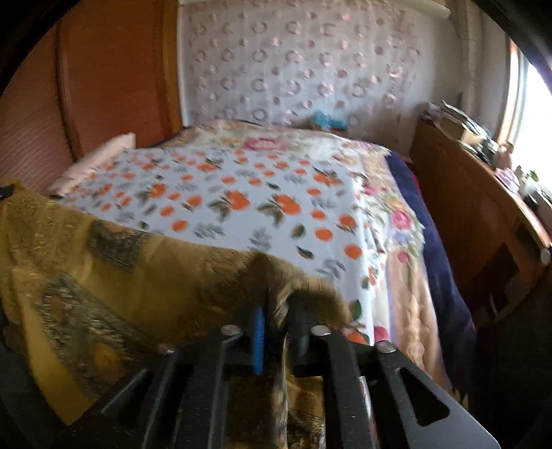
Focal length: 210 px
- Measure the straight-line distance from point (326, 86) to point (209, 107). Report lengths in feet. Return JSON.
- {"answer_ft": 4.0}
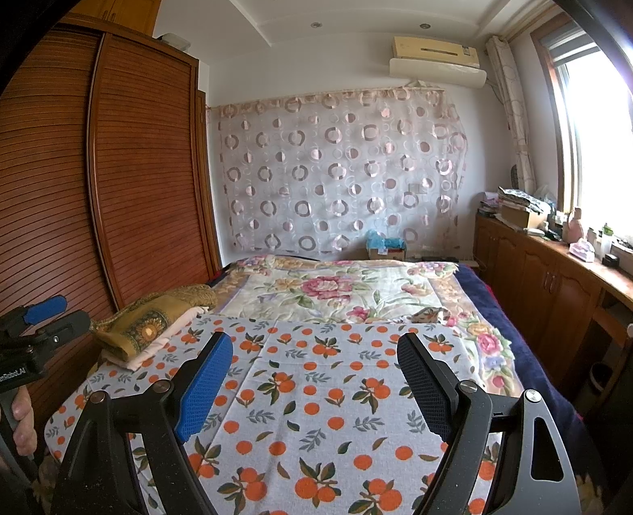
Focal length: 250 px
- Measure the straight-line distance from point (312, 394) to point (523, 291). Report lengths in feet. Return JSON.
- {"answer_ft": 5.3}
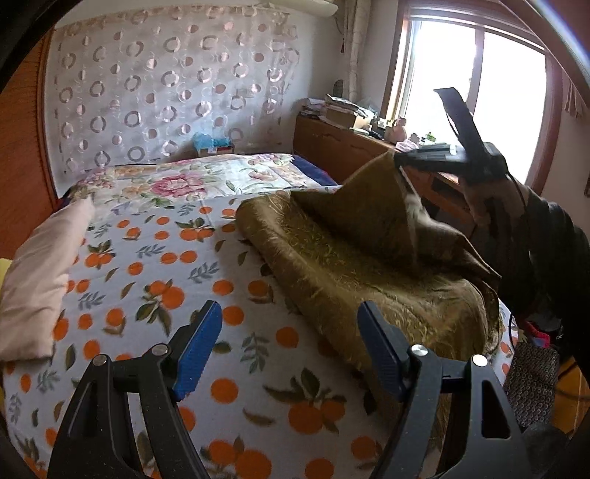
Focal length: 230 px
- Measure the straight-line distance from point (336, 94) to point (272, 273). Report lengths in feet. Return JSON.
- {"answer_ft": 8.0}
